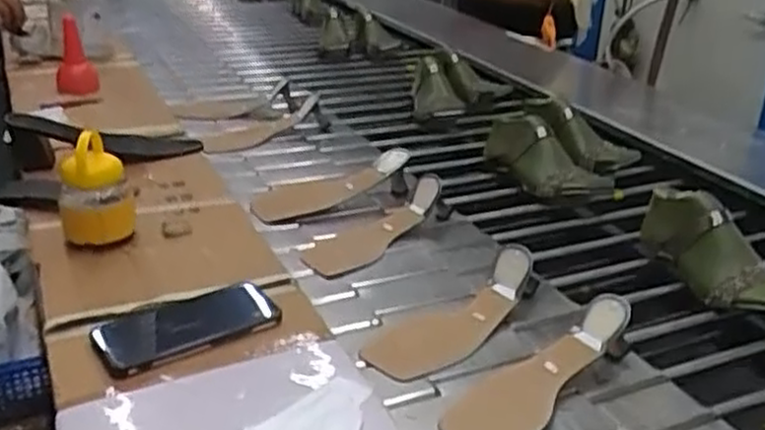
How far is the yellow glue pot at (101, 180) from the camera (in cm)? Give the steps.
Edge pixels: (96, 131), (96, 246)
True span ≈ 13.1 cm
Span in the image = 246 − 131 = 115 px
Focal length ≈ 770 px
Depth = focal length × true span ÷ span in the image = 770 × 13.1 ÷ 115 = 87.7 cm
